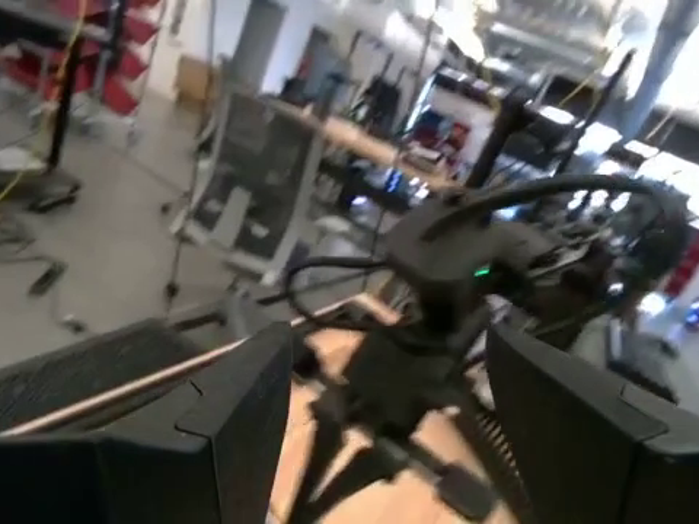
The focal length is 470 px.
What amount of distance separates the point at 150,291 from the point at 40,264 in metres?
0.48

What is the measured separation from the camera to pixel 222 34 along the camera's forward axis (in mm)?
4385

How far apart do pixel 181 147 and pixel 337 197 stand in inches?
75.40

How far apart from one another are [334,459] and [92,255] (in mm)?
2438

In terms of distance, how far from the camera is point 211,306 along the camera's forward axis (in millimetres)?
2166

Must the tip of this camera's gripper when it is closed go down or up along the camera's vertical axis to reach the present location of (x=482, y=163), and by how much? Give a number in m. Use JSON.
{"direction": "up", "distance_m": 0.271}

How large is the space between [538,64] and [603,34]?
0.62 meters

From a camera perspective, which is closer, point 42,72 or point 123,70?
point 42,72

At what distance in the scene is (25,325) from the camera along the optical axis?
1.76 m

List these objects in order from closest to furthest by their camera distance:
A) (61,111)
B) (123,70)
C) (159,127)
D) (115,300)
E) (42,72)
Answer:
(115,300) < (61,111) < (42,72) < (123,70) < (159,127)

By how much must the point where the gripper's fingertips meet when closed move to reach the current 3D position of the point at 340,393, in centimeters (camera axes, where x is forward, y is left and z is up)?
(19.9, 1.7, -6.6)

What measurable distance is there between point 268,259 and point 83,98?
9.104ft

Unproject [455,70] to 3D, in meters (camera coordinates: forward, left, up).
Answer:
(4.292, -0.962, 1.745)

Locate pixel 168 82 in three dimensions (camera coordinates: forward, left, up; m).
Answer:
(4.586, 1.760, 1.746)

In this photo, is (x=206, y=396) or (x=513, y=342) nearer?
(x=206, y=396)

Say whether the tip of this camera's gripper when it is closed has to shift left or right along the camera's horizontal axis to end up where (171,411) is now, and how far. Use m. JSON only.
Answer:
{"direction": "left", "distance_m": 0.036}

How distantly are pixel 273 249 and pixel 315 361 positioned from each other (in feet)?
5.02

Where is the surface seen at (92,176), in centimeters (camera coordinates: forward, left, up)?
(320.6, 174.8, 57.9)

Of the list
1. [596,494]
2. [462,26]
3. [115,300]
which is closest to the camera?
[596,494]

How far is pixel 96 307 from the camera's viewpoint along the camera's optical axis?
2.02m

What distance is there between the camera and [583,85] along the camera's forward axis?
412.1cm

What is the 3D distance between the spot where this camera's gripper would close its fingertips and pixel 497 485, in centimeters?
63.6

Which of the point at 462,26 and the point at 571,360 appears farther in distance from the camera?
the point at 462,26

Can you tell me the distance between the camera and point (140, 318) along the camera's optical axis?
6.799 ft

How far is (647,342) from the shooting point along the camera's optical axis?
134.2 cm

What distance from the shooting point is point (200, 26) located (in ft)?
14.58

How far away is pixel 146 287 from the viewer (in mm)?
2303
